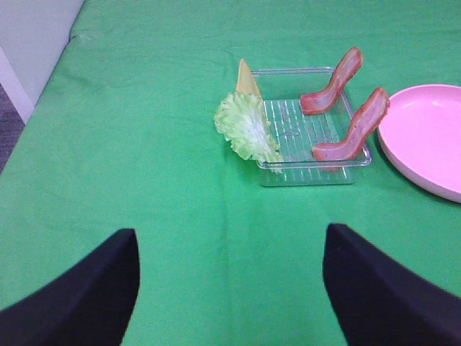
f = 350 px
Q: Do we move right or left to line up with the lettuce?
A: Hmm, right.
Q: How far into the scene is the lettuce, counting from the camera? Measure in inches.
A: That's 17.4 in.
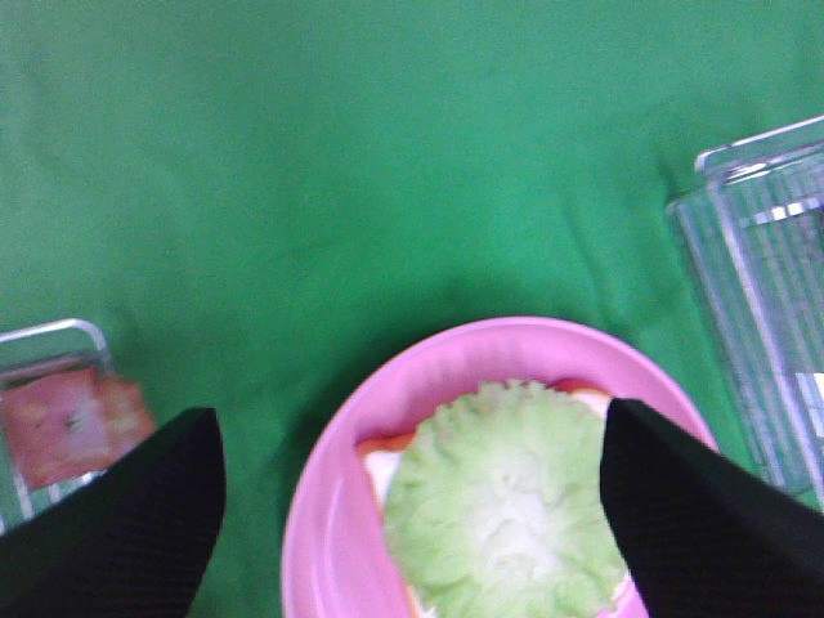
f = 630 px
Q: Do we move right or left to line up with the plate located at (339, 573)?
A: Hmm, left.
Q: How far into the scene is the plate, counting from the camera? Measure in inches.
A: That's 10.8 in.
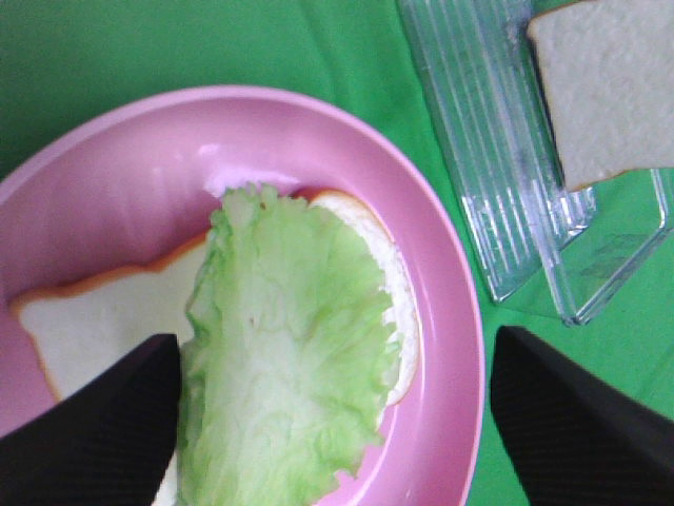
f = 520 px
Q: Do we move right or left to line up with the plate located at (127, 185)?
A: Hmm, left.
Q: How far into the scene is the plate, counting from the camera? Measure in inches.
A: That's 6.5 in.
